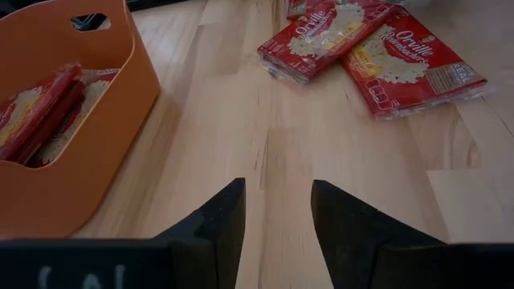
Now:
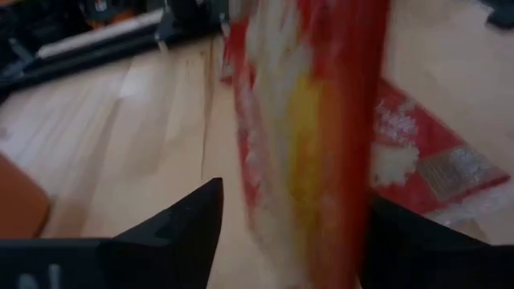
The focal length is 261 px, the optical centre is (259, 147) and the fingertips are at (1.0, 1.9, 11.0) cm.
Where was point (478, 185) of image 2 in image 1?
[463, 85]
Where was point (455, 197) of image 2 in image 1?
[446, 92]
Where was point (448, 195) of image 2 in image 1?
[442, 90]
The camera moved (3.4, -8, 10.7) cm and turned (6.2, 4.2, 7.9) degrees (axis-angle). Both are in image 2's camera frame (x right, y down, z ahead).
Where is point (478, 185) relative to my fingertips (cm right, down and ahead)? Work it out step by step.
Same point in image 1: (463, 85)
Lens distortion: small
With the camera's turn undone = (463, 85) rotated by (-6.2, -4.2, -7.9) degrees = (422, 92)
Shift in y = 92 - 185 = -93 px
Pixels from centre = 92 - 147 = -55 px
Depth = (focal length · move down - pixels from centre · move ahead) / shift = (261 · (-8) - (-55) · 10.7) / (-93) = (-2088 - (-588.5)) / (-93) = -1499.5 / (-93) = 16.1 cm
Right of the camera ≈ 13.7 cm
Down from the camera ≈ 2.4 cm
From the fingertips = (right, down, depth) - fingertips = (13.7, 2.4, 16.1) - (1.0, 1.9, 11.0) = (12.7, 0.5, 5.1) cm
Between the fingers? no
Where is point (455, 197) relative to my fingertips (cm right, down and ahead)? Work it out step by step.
Same point in image 1: (446, 92)
Lens distortion: small
With the camera's turn undone = (446, 92) rotated by (-6.2, -4.2, -7.9) degrees = (408, 101)
Shift in y = 101 - 197 = -96 px
Pixels from centre = 101 - 147 = -46 px
Depth = (focal length · move down - pixels from centre · move ahead) / shift = (261 · (-8) - (-46) · 10.7) / (-96) = (-2088 - (-492.2)) / (-96) = -1595.8 / (-96) = 16.6 cm
Right of the camera ≈ 12.7 cm
Down from the camera ≈ 3.2 cm
From the fingertips = (right, down, depth) - fingertips = (12.7, 3.2, 16.6) - (1.0, 1.9, 11.0) = (11.7, 1.3, 5.6) cm
Between the fingers? no
